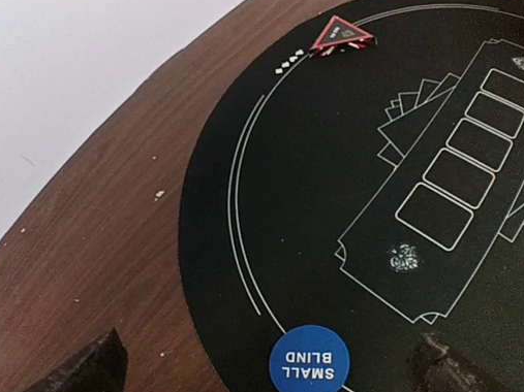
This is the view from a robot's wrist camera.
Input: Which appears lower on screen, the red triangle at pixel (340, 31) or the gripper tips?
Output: the gripper tips
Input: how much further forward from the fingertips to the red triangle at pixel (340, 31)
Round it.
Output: about 12 inches
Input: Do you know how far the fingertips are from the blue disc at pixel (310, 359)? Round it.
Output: about 4 inches
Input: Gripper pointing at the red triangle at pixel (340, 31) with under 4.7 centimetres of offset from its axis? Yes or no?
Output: no
